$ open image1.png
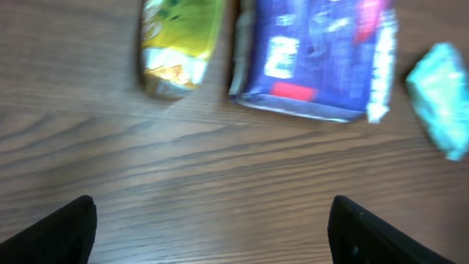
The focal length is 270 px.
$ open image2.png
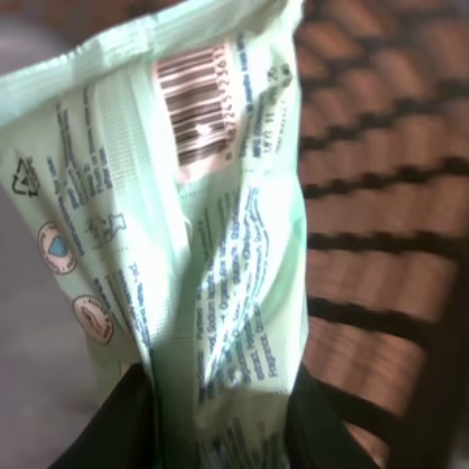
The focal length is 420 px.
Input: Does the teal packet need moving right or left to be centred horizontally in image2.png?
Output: Right
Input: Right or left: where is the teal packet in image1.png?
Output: Right
